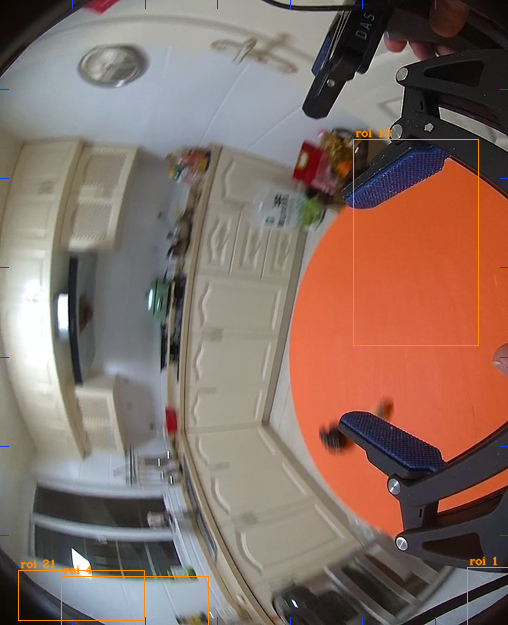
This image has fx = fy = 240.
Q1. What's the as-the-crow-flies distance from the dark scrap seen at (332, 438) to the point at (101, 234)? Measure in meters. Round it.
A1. 1.8 metres.

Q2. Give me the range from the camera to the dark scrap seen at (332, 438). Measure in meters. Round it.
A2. 0.4 metres.

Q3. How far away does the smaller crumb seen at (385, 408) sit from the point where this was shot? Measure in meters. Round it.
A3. 0.3 metres.

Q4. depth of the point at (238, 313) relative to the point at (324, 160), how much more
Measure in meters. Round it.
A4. 0.7 metres.

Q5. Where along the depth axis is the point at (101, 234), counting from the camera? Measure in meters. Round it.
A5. 1.4 metres.

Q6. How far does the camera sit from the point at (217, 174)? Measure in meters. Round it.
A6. 1.4 metres.

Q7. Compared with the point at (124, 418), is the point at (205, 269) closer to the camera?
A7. Yes.

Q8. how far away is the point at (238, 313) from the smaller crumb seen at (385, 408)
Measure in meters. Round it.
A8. 1.5 metres.

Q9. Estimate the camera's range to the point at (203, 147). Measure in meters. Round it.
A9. 1.3 metres.

